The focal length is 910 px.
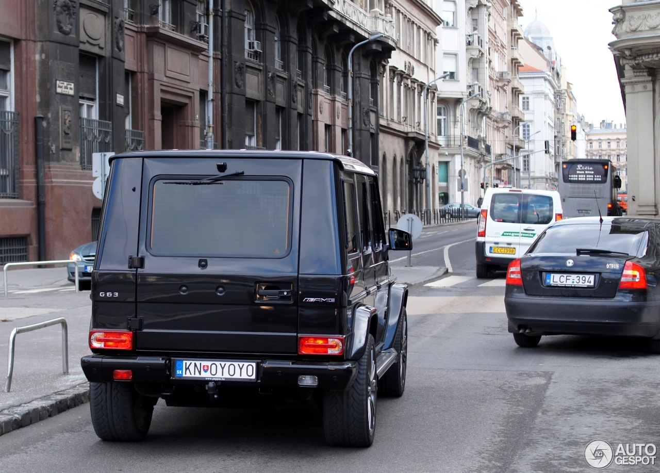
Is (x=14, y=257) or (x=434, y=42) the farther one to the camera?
(x=434, y=42)

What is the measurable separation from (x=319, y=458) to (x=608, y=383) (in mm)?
3574

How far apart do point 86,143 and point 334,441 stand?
67.4ft

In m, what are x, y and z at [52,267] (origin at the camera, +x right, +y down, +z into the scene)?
(-6.98, 0.79, 22.92)

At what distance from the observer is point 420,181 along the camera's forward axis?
65.1m

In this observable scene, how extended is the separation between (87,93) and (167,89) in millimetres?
4152

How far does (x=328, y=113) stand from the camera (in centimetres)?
4641

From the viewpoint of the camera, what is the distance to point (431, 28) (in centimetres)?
7475

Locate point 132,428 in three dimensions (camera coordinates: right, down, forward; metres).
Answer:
(-1.30, 1.26, 5.96)

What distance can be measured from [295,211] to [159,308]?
102 centimetres

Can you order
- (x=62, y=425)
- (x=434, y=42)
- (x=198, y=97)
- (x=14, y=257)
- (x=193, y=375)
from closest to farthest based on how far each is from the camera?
(x=193, y=375), (x=62, y=425), (x=14, y=257), (x=198, y=97), (x=434, y=42)

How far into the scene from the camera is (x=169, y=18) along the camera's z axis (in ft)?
98.1

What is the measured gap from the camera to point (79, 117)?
80.5 ft

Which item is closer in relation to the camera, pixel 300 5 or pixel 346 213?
pixel 346 213

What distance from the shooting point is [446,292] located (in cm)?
1780

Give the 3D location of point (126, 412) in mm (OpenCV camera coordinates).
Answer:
(-1318, 1143, 5895)

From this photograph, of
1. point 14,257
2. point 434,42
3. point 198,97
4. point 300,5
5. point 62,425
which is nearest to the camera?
point 62,425

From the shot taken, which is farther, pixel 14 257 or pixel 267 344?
pixel 14 257

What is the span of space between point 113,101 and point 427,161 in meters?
40.1

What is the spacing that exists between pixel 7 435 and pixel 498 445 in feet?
11.3

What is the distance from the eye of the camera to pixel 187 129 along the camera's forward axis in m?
31.1

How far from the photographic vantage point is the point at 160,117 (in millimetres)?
28672

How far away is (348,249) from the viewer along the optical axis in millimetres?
5816
